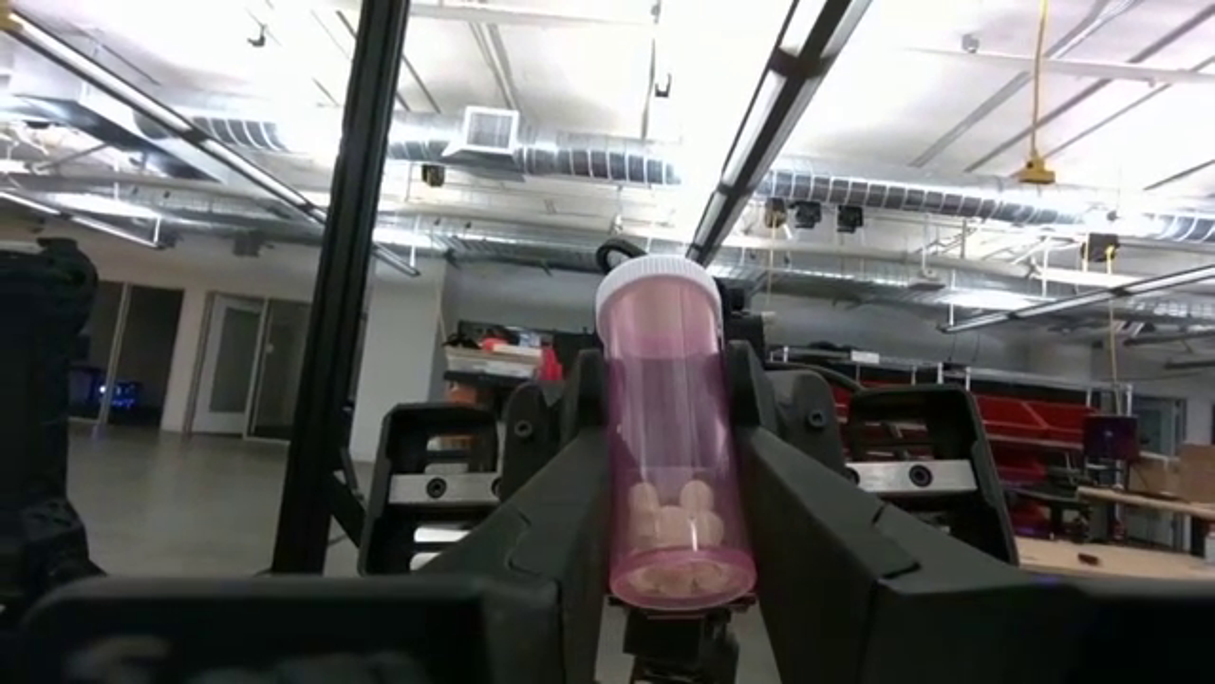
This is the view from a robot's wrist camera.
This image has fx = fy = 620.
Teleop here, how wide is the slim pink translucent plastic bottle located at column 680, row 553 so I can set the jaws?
0.020 m
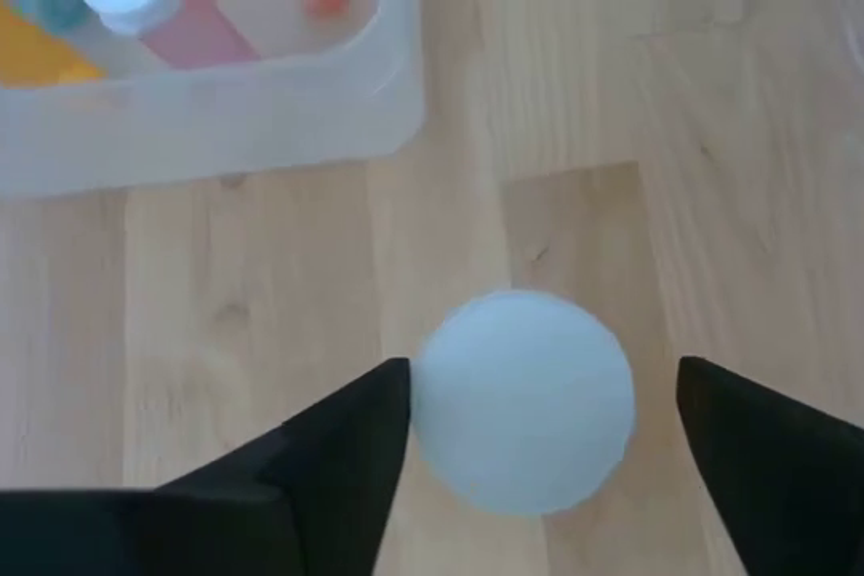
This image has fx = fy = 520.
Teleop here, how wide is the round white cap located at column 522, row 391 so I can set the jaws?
0.043 m
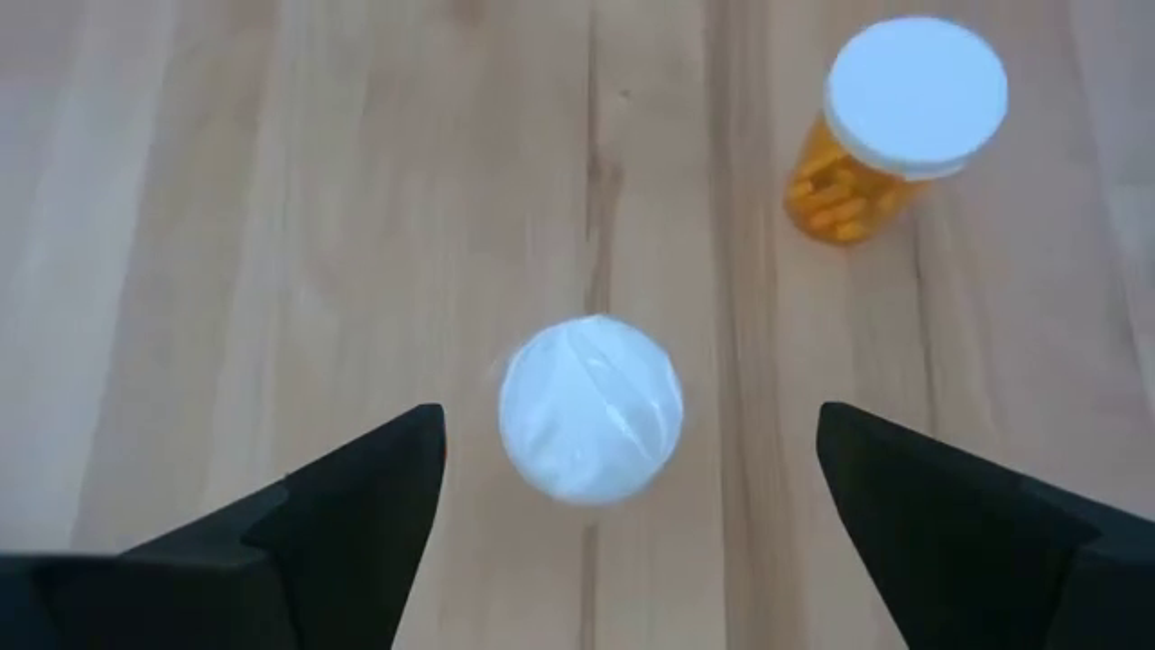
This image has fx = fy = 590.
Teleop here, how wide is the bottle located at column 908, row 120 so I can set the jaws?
0.039 m
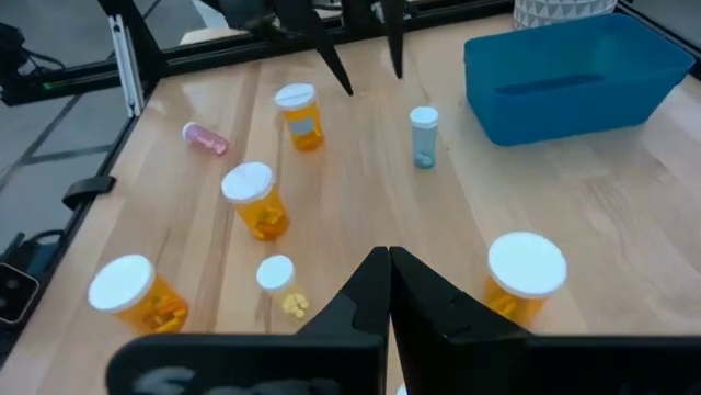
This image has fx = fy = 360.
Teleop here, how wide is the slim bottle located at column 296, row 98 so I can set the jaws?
0.037 m
